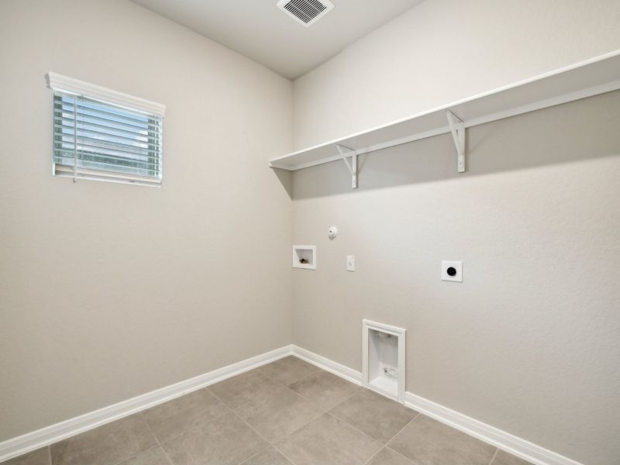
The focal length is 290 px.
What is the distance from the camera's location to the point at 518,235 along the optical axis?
1637 mm

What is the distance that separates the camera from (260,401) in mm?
2162

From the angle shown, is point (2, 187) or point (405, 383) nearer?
point (2, 187)

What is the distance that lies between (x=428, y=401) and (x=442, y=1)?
272cm

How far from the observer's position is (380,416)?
1.96 m

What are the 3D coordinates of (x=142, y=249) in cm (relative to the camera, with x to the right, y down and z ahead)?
(-120, 13, 209)

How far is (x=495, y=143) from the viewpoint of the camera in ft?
5.66

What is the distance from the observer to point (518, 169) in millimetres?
1640

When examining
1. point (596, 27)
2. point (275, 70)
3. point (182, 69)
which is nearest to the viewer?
point (596, 27)

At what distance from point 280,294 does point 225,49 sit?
232 cm

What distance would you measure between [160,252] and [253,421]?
1.35m

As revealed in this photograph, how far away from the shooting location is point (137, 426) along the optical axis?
188 cm

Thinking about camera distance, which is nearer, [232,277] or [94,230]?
[94,230]

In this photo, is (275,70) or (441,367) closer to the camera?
(441,367)

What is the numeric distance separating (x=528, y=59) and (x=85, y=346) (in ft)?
10.3

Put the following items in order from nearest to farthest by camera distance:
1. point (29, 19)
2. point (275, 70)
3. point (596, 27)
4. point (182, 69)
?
point (596, 27), point (29, 19), point (182, 69), point (275, 70)

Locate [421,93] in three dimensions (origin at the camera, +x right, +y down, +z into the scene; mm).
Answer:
(792, -990, 2058)

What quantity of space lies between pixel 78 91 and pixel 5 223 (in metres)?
0.89

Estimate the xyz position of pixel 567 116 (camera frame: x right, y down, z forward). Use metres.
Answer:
(1.34, -0.60, 1.49)

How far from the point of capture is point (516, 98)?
152 centimetres

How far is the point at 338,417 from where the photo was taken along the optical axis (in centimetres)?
196

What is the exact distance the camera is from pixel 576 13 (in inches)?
57.7

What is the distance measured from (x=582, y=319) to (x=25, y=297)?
3.01 metres
